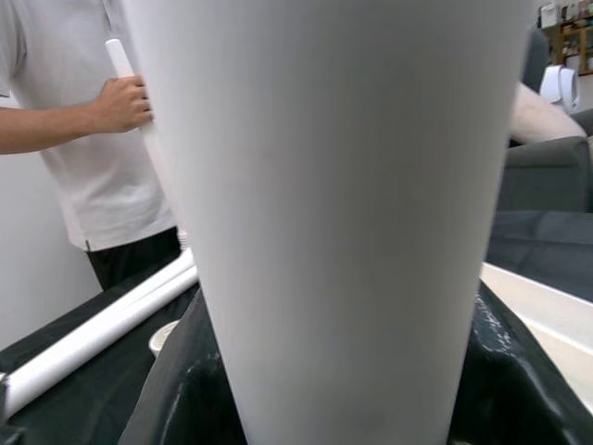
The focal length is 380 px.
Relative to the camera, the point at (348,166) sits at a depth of 53 mm.
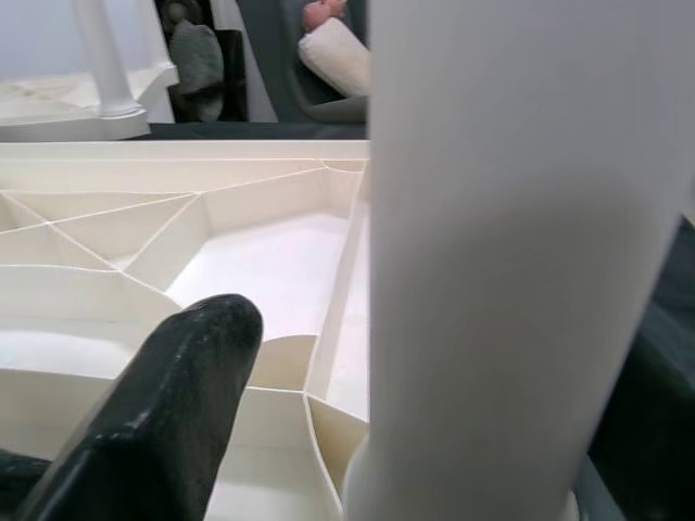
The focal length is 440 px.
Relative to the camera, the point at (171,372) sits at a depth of 66 mm.
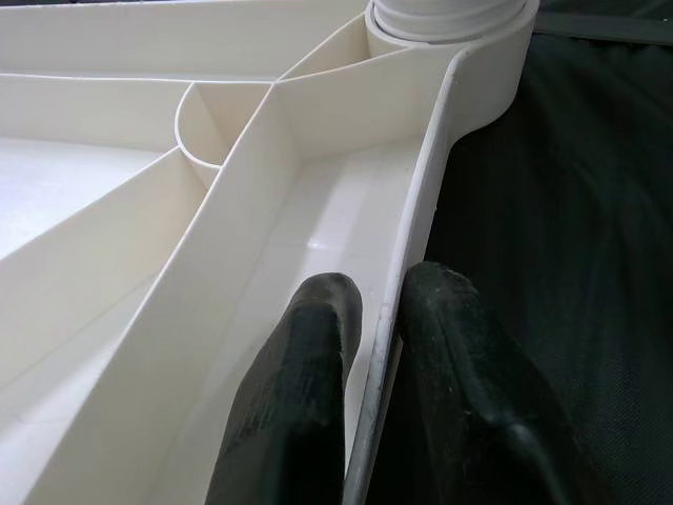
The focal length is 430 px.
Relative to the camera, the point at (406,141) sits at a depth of 183 mm.
